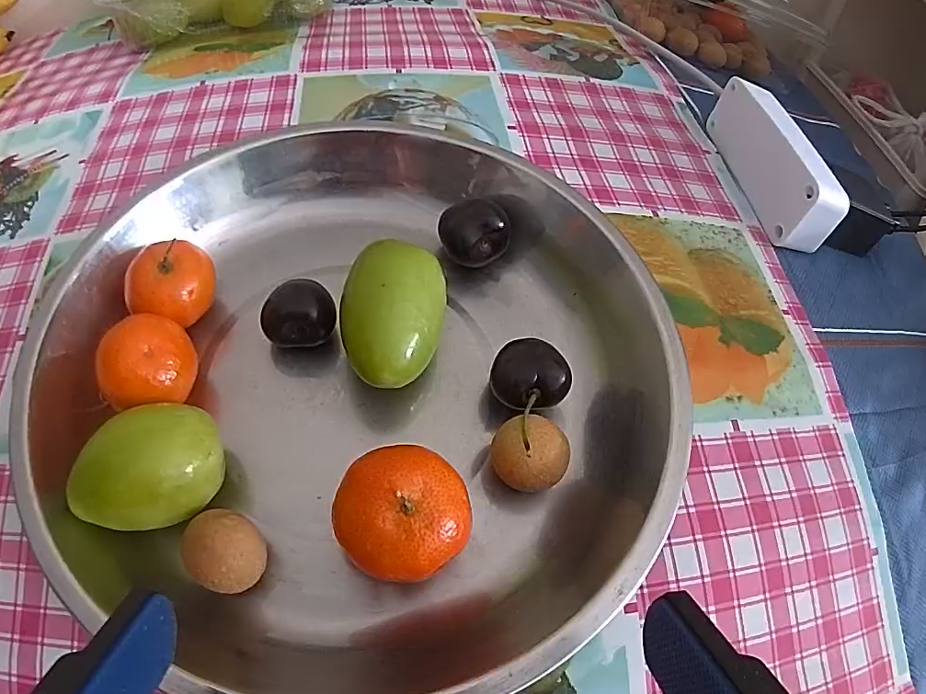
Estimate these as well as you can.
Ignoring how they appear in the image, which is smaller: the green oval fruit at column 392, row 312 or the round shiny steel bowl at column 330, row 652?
green oval fruit
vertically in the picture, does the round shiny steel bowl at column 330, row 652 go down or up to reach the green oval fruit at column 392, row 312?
up
